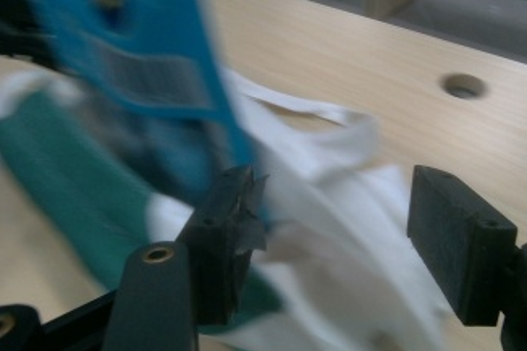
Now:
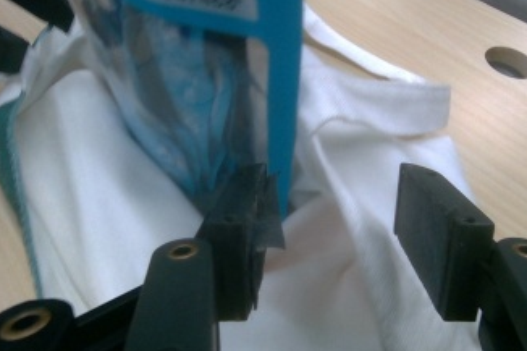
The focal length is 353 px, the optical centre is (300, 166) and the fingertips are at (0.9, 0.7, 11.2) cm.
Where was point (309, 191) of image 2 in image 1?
[284, 220]
